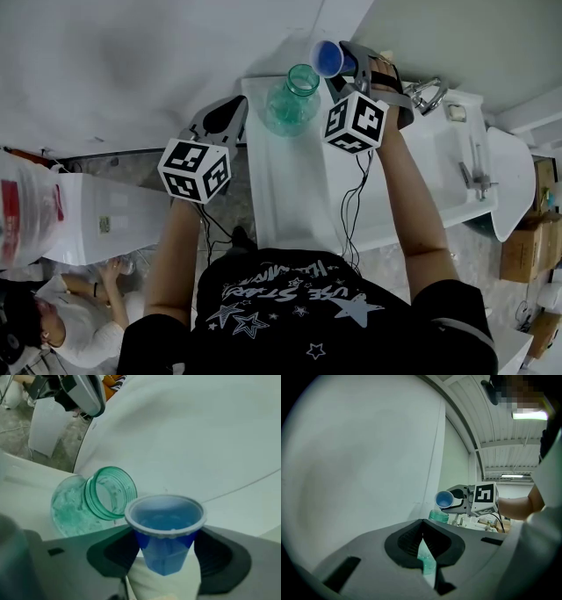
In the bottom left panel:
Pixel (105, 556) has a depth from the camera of 5.6 centimeters.
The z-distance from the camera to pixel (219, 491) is 13.5 centimeters.
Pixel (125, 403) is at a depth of 58.2 centimeters.
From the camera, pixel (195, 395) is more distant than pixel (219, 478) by 6.5 centimeters.
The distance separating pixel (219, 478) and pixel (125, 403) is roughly 82.3 centimeters.
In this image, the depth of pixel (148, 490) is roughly 24.8 centimeters.
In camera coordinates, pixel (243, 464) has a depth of 10.7 centimeters.
